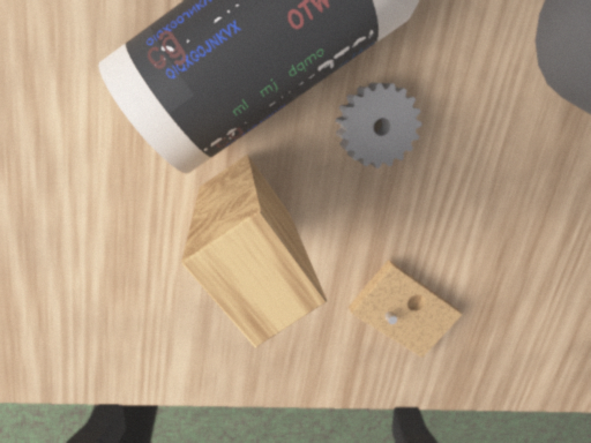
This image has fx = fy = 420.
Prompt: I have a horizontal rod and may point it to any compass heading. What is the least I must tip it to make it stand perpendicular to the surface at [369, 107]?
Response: Roughly 90 deg.

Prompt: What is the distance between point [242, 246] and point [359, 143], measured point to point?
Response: Roughly 123 millimeters.

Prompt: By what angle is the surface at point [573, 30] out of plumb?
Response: Roughly 0 deg.

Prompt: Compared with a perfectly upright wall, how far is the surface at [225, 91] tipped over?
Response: Roughly 73 deg.

